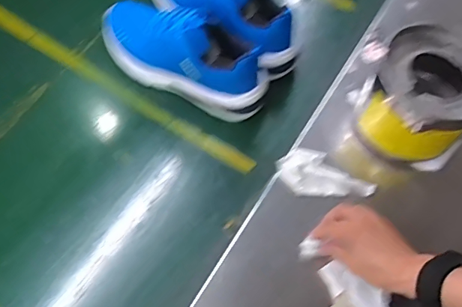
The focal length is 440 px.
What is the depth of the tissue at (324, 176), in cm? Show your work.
Opposite edges: (280, 180), (375, 185)
Actual span across the line of sight ~ 12.5 cm
Span in pixels = sqrt((375 - 280)**2 + (185 - 180)**2) = 95 px
Distance = focal length * actual span / span in pixels = 440 * 12.5 / 95 = 57.9 cm
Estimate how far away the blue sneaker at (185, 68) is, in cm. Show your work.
Opposite edges: (102, 17), (267, 91)
Actual span across the line of sight ~ 25.7 cm
Span in pixels = sqrt((267 - 102)**2 + (91 - 17)**2) = 181 px
Distance = focal length * actual span / span in pixels = 440 * 25.7 / 181 = 62.5 cm
